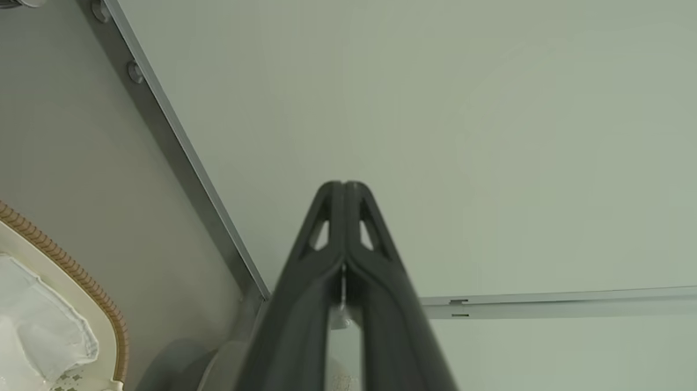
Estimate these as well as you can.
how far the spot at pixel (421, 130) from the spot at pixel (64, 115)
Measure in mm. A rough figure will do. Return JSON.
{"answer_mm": 502}
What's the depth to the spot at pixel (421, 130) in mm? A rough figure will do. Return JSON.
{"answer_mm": 631}
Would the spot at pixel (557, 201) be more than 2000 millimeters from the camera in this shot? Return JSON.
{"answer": false}
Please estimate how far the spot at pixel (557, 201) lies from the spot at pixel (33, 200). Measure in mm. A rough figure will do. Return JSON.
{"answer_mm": 733}
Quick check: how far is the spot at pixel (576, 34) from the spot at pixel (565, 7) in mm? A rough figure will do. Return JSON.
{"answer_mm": 38}
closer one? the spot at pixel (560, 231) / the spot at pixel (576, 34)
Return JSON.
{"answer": "spot at pixel (576, 34)"}
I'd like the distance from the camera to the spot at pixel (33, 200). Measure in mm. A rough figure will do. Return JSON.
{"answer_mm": 508}
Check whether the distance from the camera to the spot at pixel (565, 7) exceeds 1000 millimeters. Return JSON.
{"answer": false}
